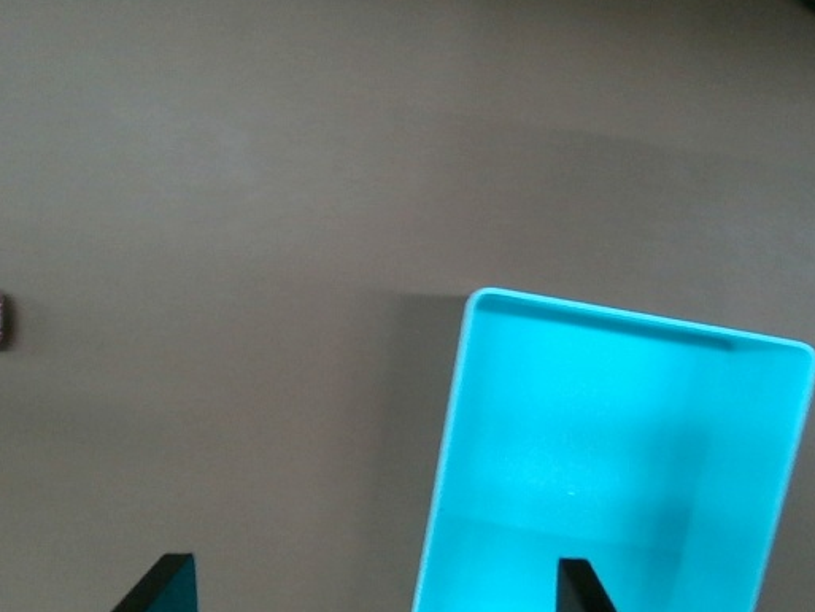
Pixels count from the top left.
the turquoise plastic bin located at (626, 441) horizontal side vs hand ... Right.
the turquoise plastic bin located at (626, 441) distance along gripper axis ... 13.9 in.
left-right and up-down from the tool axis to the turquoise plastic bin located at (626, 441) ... 7.4 in to the right and 2.4 in down.
